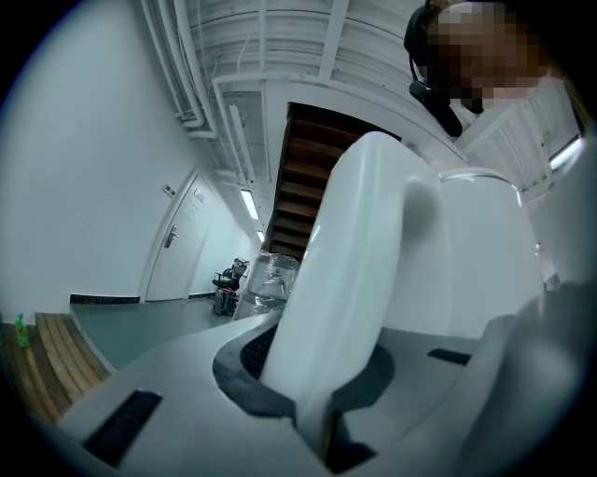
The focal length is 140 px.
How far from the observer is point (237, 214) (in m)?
3.789

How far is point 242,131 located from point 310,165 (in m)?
0.952

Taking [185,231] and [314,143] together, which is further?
[185,231]

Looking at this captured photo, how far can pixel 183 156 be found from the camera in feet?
4.826

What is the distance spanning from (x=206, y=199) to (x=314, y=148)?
2134 mm

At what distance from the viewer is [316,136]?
4.634 ft

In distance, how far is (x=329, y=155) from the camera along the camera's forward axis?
1.459 metres

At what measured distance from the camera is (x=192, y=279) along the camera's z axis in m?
2.369

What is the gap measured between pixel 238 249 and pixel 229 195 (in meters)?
1.894

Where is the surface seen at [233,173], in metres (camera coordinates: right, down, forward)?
(-1.158, -1.171, 2.243)

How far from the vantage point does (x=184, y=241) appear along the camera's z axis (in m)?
1.999

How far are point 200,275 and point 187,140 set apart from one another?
8.489ft

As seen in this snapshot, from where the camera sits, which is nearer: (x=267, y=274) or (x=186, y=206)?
(x=267, y=274)

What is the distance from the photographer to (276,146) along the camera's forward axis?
5.318ft

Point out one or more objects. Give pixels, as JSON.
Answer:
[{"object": "handle", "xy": [364, 271]}]

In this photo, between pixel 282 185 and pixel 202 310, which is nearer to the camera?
pixel 282 185

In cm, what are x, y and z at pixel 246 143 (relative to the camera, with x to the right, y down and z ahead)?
(-69.2, -127.4, 160.1)

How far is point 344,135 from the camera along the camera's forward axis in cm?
131.3
